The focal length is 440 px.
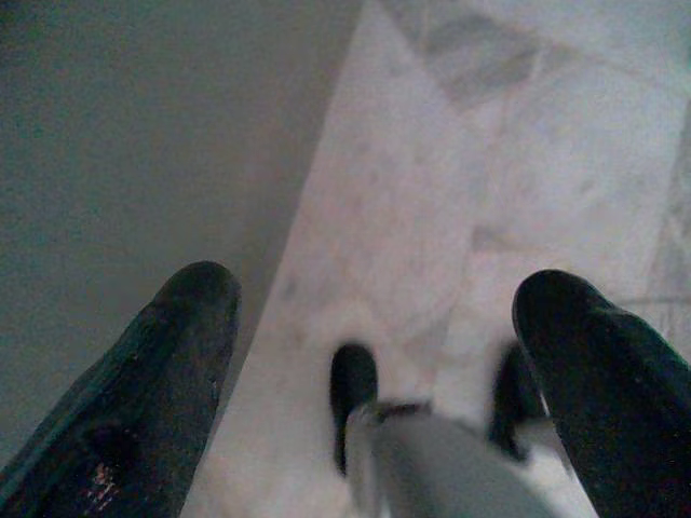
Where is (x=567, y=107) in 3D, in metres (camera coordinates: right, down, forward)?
(0.357, -0.247, 0.715)

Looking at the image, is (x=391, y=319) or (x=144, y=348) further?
(x=391, y=319)

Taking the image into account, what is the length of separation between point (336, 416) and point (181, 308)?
60.2cm

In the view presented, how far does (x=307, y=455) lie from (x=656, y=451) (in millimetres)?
644

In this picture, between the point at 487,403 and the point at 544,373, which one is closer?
the point at 544,373

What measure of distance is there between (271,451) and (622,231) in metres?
0.646

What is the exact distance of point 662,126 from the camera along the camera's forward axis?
733mm

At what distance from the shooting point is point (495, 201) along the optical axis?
689 millimetres

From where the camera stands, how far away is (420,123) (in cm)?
68.5

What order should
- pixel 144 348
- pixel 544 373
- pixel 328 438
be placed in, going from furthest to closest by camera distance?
pixel 328 438
pixel 544 373
pixel 144 348

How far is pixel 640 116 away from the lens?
729mm

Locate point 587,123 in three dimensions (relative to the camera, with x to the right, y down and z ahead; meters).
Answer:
(0.391, -0.222, 0.717)

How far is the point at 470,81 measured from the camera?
699 mm

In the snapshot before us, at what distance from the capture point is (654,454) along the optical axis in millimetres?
61

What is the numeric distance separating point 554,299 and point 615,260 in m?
0.728

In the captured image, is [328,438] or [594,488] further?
[328,438]

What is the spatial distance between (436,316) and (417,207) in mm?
168

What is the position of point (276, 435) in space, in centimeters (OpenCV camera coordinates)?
(-10.3, 25.6, 63.8)

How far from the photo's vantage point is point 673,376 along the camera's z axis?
6.4 centimetres

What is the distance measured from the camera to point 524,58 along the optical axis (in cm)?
71.3

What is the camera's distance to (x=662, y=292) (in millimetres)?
711

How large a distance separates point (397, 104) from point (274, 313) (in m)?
0.371

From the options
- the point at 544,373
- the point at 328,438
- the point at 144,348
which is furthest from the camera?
the point at 328,438
